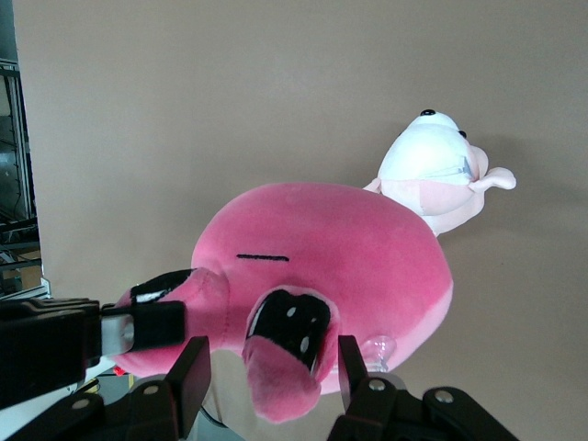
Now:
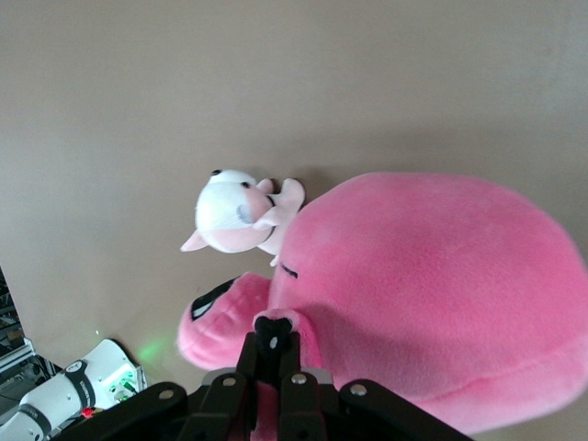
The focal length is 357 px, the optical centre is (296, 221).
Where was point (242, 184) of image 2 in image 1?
[459, 132]
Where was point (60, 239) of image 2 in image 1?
[119, 176]
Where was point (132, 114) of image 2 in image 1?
[265, 44]
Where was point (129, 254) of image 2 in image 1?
[207, 206]
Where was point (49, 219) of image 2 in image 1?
[112, 152]
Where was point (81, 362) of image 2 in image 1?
hidden
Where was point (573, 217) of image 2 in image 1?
out of view
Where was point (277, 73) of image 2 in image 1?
[494, 17]
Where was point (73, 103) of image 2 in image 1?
[187, 23]
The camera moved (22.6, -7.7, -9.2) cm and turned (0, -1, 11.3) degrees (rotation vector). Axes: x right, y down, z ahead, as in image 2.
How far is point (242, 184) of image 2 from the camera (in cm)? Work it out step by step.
In image 1: (459, 132)
Lens distortion: small
Corrected for the turn = (459, 132) rotated by (0, 1, -11.3) degrees = (446, 100)
Shift in x = 446 - 242 = 204 px
Pixels from centre = 446 - 296 = 150 px
Depth = (focal length * move right - pixels from centre * move ahead) / shift = (357 * 22.6 - 150 * (-9.2)) / 204 = (8068.2 - (-1380)) / 204 = 9448.2 / 204 = 46.3 cm
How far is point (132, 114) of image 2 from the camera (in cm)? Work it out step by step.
In image 1: (265, 44)
Lens distortion: small
Corrected for the turn = (265, 44) rotated by (0, 1, -11.3) degrees = (237, 53)
Shift in x = 237 - 132 = 105 px
Pixels from centre = 237 - 296 = -59 px
Depth = (focal length * move right - pixels from centre * move ahead) / shift = (357 * 22.6 - (-59) * (-9.2)) / 105 = (8068.2 - 542.8) / 105 = 7525.4 / 105 = 71.7 cm
